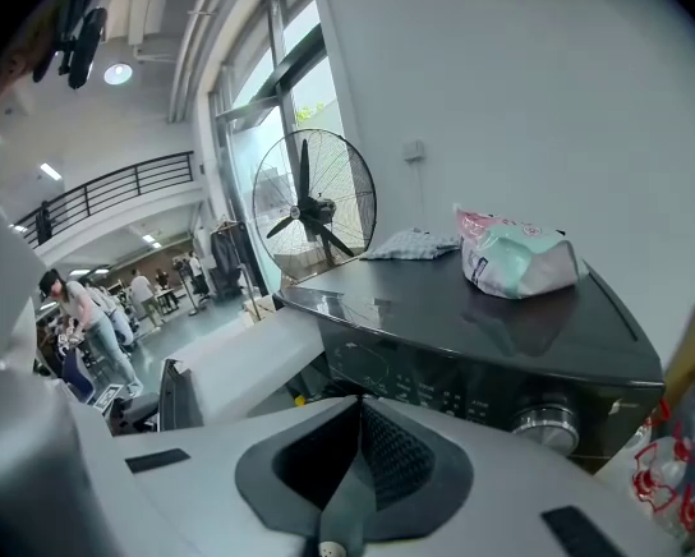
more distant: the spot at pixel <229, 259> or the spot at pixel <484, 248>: the spot at pixel <229, 259>
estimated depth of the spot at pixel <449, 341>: 15 cm
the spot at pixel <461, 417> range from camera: 14 cm
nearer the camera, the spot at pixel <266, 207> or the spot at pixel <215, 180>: the spot at pixel <266, 207>
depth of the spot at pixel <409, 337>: 17 cm
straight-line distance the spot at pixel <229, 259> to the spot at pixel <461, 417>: 351 cm
